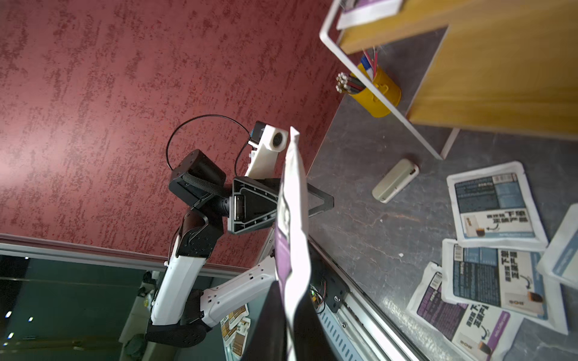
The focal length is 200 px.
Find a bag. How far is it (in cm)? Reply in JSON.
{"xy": [488, 276], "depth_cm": 30.3}
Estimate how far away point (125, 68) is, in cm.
51.2
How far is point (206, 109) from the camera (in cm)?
62.0
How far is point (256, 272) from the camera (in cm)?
48.6
